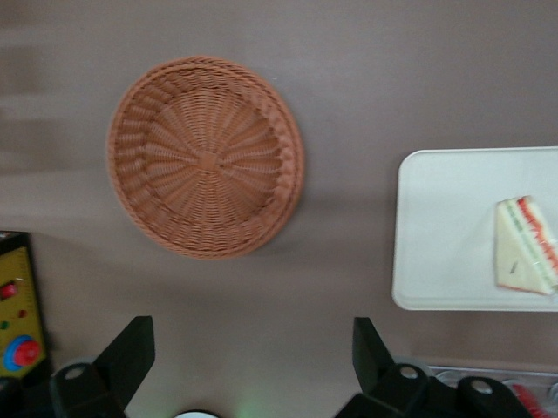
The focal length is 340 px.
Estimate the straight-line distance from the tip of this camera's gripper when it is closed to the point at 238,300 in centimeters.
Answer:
45.5

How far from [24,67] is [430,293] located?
750 millimetres

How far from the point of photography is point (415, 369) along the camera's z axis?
10.3cm

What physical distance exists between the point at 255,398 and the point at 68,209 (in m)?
0.492

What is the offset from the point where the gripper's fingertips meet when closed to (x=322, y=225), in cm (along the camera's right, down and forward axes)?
(7.9, -3.4, 39.0)

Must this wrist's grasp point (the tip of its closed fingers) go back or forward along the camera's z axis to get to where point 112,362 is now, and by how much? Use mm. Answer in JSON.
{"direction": "back", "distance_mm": 52}

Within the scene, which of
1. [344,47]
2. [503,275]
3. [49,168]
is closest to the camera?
[344,47]

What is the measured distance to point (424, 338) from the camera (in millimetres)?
588

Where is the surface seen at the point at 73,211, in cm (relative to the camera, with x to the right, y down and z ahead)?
(-36.3, -0.4, 58.7)

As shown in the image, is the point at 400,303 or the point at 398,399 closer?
the point at 398,399

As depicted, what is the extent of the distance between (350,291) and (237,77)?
38.3 centimetres

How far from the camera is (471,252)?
21.30 inches

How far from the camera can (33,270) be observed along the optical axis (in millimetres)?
624

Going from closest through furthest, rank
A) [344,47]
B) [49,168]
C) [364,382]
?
[364,382] < [344,47] < [49,168]

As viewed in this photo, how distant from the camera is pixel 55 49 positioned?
20.46 inches

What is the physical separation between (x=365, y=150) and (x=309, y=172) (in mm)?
92

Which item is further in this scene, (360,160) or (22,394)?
(360,160)

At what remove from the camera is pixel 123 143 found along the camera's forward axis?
0.506 meters

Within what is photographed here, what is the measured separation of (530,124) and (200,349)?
0.661 m

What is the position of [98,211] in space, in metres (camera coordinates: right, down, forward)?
(-0.316, -0.004, 0.582)

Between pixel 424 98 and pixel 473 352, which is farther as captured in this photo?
pixel 473 352

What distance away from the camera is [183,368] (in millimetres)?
651

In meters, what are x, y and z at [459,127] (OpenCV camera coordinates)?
(0.262, -0.127, 0.497)

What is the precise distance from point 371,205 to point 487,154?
0.605ft

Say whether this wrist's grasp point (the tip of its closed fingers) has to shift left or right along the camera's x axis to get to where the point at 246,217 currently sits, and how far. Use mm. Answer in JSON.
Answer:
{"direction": "left", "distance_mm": 44}

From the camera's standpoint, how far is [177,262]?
0.594 meters

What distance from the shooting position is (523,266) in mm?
475
